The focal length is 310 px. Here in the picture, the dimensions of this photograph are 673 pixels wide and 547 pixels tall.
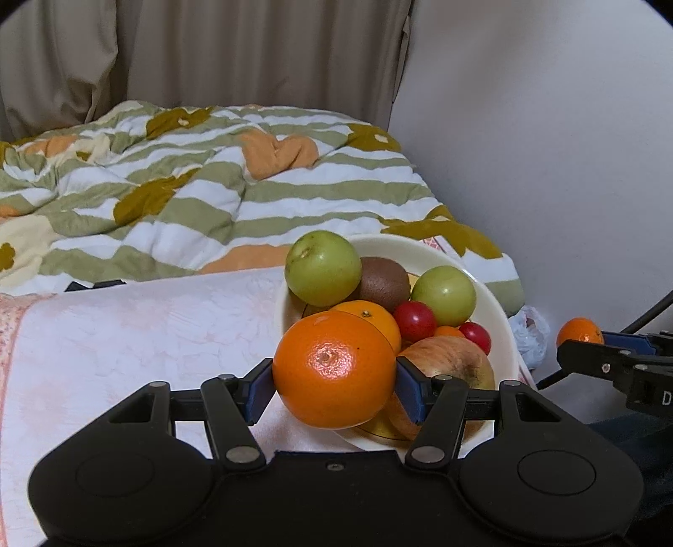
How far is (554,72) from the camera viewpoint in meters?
0.449

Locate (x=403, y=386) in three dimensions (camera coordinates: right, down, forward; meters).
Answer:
(0.028, 0.039, 0.127)

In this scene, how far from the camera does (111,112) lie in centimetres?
77.7

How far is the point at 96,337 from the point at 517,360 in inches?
13.54

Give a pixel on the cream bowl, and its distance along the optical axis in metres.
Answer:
(500,324), 0.251 metres

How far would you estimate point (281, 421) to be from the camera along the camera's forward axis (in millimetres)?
197

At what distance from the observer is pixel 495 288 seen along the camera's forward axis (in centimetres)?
47.5

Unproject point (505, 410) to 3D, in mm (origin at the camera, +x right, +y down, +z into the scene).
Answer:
(50, 34, 78)

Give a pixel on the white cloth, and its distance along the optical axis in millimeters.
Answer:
(125, 336), 207 millimeters

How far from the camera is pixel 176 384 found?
19.6 cm

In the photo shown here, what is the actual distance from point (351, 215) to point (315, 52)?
0.883m

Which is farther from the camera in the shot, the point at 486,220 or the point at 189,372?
the point at 486,220

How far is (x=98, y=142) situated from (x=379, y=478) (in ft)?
3.456

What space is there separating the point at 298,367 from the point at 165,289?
7.54 inches

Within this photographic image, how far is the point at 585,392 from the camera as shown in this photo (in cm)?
52.5

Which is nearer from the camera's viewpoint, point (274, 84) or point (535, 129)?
point (535, 129)

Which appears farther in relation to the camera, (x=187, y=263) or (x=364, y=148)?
(x=364, y=148)

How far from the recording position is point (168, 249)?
1.506ft

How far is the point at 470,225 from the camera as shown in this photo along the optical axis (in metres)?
0.861
